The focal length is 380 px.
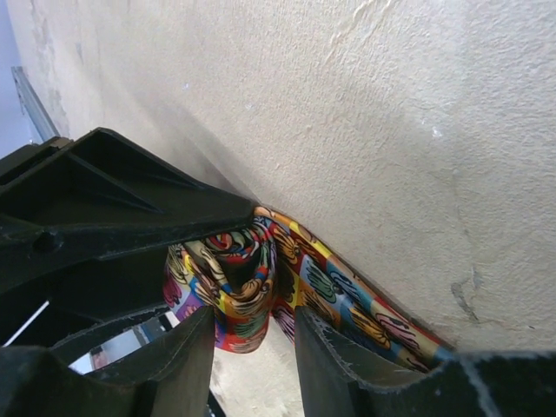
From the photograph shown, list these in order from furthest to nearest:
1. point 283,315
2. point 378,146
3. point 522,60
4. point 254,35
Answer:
point 283,315, point 254,35, point 378,146, point 522,60

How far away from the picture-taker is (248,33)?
13.8 cm

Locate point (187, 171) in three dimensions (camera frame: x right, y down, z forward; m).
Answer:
(-0.053, -0.021, 0.217)

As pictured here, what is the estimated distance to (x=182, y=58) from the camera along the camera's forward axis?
0.601 feet

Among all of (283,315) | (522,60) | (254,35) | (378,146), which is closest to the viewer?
(522,60)

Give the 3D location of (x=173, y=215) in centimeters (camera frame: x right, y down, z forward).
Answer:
(-4.1, 0.3, 14.6)

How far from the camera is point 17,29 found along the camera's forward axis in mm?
522

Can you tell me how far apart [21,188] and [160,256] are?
7.2 cm

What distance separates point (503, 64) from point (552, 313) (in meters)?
0.056

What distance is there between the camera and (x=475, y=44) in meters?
0.083

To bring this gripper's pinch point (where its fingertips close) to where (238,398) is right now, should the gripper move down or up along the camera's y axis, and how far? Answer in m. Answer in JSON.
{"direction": "down", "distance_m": 0.099}

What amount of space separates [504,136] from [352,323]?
0.078 metres

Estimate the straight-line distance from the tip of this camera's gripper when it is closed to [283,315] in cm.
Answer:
2.9

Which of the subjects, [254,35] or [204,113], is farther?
[204,113]

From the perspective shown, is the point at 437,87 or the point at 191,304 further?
the point at 191,304

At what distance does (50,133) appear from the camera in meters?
0.540

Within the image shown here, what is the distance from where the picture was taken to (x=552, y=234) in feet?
0.272

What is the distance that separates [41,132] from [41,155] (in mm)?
526

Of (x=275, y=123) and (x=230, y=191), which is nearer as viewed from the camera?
(x=275, y=123)

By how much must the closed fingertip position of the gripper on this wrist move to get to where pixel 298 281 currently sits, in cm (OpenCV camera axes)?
(1.8, -0.8, 0.7)

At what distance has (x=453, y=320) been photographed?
109mm

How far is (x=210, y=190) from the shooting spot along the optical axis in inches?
6.33

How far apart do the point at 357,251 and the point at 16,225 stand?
0.388ft

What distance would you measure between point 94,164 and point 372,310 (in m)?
0.129

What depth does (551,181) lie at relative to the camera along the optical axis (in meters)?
0.080

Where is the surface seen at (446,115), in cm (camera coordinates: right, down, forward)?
(4.0, -2.2, 9.2)

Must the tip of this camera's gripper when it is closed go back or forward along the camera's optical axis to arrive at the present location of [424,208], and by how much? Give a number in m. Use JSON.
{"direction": "back", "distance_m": 0.040}
